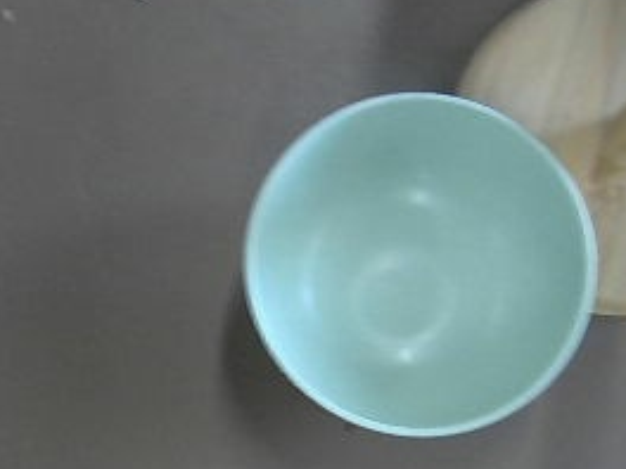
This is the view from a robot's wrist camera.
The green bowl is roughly 134 mm across.
